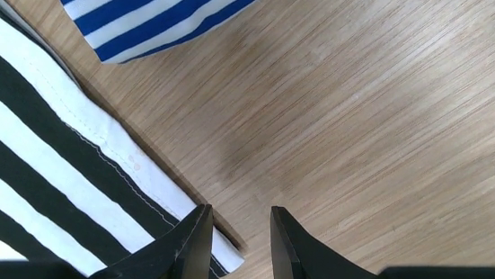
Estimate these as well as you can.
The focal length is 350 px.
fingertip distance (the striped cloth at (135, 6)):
9 cm
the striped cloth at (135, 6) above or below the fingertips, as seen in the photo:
above
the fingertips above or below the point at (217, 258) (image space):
above
